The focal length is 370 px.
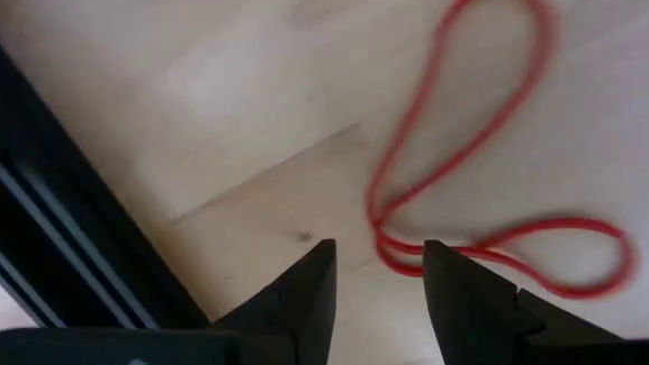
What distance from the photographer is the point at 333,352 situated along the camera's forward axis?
0.148 meters

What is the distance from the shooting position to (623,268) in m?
0.103

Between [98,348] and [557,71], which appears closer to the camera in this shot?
[98,348]

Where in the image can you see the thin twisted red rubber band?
[468, 152]

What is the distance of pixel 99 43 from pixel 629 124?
15.7 cm

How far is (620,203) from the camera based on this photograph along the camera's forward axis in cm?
9.7

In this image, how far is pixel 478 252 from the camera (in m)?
0.112

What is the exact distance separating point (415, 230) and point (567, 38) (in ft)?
0.215

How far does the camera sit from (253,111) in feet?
0.382

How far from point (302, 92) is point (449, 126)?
4.4 cm

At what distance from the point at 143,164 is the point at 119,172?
0.013 m

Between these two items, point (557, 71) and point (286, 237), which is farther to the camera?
point (286, 237)

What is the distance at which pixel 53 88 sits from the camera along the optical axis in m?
0.134

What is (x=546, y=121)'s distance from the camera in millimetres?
94

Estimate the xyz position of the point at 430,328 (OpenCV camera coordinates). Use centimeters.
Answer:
(3.9, 5.3, 13.0)

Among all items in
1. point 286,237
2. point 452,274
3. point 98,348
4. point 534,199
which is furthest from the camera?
point 286,237

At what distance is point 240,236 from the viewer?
0.139m

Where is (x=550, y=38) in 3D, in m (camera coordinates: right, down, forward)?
(0.055, -0.035, 0.087)
